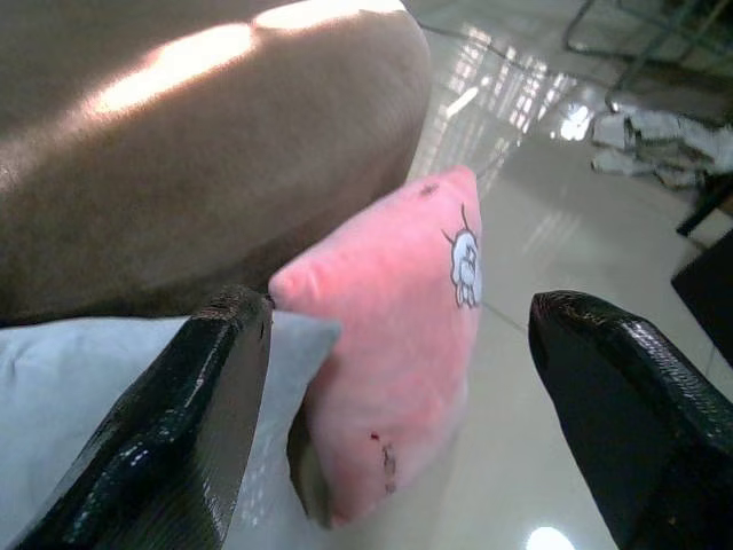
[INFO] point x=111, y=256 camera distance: 310 millimetres.
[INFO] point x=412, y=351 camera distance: 433 millimetres.
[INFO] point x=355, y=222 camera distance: 415 millimetres.
